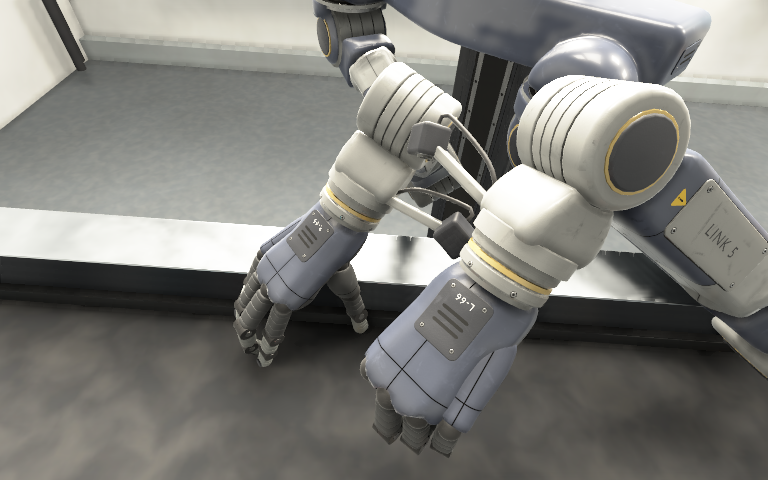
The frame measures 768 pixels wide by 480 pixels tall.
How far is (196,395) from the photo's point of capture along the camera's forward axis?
40.7 centimetres

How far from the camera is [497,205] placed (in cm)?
24.5

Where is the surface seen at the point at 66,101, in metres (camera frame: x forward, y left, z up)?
(2.356, 1.810, 0.790)

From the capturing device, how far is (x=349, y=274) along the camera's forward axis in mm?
378

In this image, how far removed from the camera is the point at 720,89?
8.619 ft

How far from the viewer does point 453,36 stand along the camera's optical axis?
557 mm

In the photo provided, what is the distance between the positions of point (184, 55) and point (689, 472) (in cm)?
309.7

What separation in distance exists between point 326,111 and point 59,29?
58.20 inches

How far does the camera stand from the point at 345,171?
1.119 feet

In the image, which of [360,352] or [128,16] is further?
[128,16]

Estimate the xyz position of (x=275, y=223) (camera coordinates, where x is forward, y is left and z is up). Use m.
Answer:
(1.772, 0.465, 0.071)

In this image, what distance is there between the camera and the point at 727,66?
8.495 ft

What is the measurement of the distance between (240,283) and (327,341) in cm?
11.2

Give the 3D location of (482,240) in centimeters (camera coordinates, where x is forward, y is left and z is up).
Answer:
(24.4, -5.8, 0.0)

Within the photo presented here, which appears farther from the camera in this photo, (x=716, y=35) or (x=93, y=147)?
(x=716, y=35)

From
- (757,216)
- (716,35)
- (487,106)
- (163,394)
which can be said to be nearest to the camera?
(163,394)

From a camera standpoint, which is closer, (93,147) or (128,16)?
(93,147)

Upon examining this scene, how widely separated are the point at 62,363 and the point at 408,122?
42.3 centimetres

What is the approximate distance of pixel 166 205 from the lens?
5.961 ft

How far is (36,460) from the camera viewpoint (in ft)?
1.187

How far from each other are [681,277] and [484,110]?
1.763ft

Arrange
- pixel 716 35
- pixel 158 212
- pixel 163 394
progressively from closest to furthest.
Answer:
pixel 163 394 < pixel 158 212 < pixel 716 35

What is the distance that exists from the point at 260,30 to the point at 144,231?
100.25 inches
